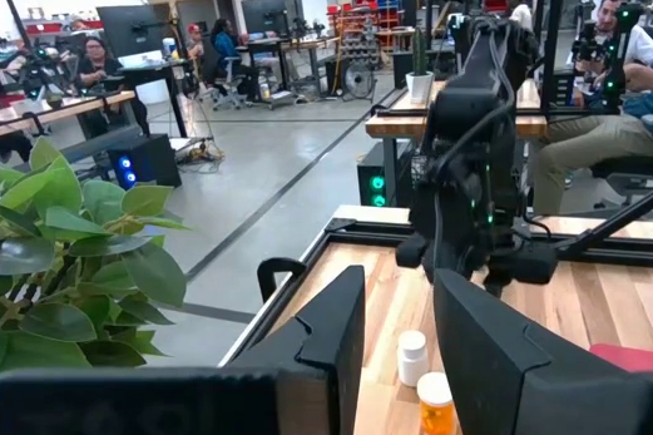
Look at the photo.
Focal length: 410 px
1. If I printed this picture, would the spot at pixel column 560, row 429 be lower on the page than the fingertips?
yes
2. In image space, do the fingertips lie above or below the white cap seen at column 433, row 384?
above
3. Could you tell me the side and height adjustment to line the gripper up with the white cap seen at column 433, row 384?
6.7 centimetres to the right / 29.4 centimetres down
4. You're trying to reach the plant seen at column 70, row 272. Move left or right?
left
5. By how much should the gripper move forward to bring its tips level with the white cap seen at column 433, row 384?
roughly 29.0 centimetres
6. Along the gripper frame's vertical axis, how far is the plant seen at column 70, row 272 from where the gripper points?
3.9 centimetres down
